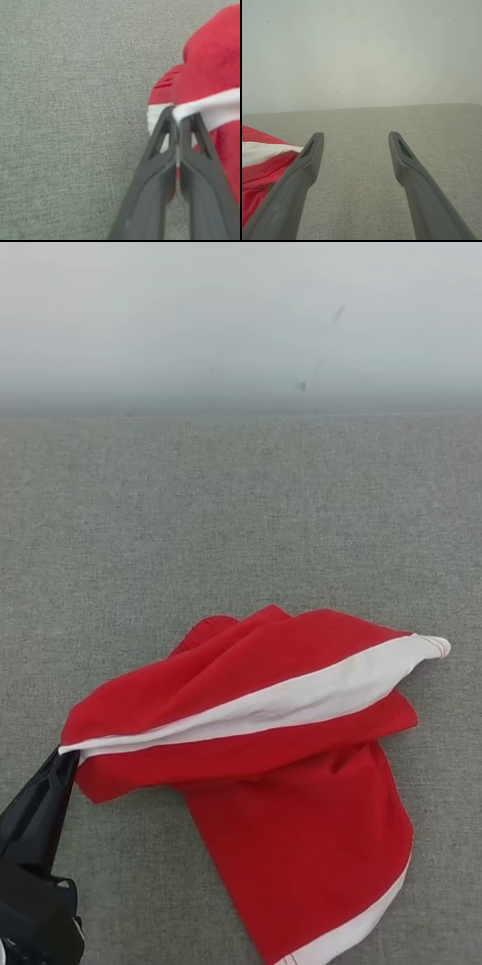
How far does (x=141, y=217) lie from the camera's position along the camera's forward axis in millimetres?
64

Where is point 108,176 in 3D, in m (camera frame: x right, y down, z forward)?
(-0.005, 0.028, 0.157)

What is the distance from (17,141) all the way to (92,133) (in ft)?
0.125

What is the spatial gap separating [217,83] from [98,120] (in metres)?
0.093

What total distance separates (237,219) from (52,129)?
0.412ft

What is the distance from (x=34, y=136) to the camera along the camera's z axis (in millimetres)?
167

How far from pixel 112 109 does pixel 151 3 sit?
14.2 centimetres

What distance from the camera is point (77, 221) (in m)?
0.144

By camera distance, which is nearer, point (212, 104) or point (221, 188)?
point (221, 188)

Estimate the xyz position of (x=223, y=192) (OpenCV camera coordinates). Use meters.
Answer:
(0.023, 0.017, 0.066)

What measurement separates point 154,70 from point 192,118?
0.387 ft

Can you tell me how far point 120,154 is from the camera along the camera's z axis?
0.537 feet

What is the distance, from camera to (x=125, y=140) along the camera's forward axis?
169mm

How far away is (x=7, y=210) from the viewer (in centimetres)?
14.5

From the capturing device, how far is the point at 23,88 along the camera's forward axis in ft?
0.612

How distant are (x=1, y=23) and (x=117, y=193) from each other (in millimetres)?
156

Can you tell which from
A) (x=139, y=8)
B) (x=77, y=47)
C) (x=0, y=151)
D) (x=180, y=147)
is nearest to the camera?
(x=180, y=147)

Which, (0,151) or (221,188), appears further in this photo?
(0,151)

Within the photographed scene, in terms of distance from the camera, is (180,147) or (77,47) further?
(77,47)

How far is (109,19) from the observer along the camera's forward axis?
242mm

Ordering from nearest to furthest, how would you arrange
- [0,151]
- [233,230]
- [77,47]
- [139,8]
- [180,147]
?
[233,230] → [180,147] → [0,151] → [77,47] → [139,8]

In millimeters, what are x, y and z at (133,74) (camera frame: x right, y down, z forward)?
(9, -31, 201)

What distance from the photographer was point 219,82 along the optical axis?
0.095 metres
